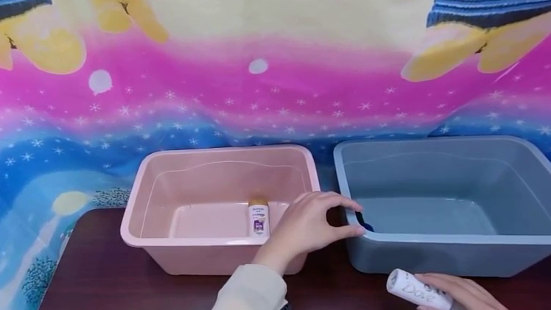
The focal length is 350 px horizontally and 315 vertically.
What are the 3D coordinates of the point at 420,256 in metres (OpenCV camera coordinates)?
(0.222, 0.176, 0.588)

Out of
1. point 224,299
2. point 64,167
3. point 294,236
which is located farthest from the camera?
point 64,167

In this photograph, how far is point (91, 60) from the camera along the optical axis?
46.5cm

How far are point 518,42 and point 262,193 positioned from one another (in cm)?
49.2

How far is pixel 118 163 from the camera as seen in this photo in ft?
2.044

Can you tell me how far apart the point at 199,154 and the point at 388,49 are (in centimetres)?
37.0

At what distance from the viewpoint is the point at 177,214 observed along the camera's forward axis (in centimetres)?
73.1

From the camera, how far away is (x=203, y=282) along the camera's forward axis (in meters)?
0.660

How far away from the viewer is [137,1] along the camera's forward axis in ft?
1.337

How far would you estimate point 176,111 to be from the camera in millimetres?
603

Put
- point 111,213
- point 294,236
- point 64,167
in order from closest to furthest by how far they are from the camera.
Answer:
point 294,236 < point 64,167 < point 111,213

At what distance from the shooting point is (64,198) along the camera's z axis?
67.9 cm

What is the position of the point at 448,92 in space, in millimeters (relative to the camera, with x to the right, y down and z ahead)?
(242, -100, 543)

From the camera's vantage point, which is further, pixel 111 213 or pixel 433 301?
pixel 111 213

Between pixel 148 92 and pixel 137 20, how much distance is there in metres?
0.153

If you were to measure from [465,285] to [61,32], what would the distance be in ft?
2.011

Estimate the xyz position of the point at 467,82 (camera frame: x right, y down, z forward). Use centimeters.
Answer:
(25.8, -11.2, 52.6)

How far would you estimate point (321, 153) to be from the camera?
701 mm

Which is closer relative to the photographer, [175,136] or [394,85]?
[394,85]

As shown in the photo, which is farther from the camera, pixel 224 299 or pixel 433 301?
pixel 433 301

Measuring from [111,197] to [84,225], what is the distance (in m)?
0.096

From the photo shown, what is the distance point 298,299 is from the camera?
0.621 meters

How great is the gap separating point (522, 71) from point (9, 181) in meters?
0.853
